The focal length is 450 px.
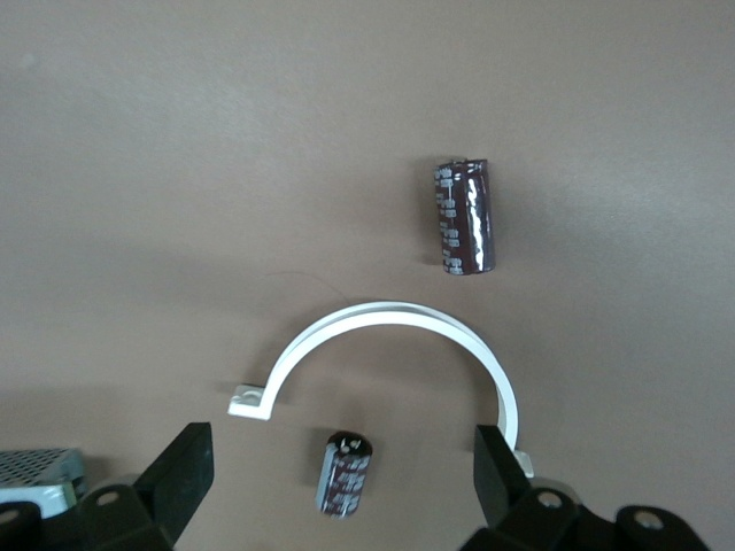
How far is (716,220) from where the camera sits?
26.8 cm

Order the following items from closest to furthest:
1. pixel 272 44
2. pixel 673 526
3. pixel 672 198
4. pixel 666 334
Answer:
pixel 673 526 < pixel 272 44 < pixel 672 198 < pixel 666 334

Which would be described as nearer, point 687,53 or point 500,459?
point 500,459

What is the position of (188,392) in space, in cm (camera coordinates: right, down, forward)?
(-12.2, 7.5, 29.7)

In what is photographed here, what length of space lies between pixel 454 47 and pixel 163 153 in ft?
0.58

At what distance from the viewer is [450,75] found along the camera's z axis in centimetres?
24.8

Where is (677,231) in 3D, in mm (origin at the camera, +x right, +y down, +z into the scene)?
(187, -30, 270)

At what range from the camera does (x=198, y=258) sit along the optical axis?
0.27 meters

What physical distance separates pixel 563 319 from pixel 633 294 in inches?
1.82

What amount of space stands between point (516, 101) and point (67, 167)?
26.4 cm

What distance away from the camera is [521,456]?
0.983 ft

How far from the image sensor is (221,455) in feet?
1.01

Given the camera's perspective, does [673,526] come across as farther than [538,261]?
No

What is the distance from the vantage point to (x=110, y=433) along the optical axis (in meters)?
0.30

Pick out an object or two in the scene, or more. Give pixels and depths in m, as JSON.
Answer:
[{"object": "white curved clamp", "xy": [391, 321], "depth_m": 0.260}]

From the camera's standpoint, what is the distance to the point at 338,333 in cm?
26.1

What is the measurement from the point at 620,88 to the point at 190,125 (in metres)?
0.25

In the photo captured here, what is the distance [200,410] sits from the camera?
30.0 centimetres
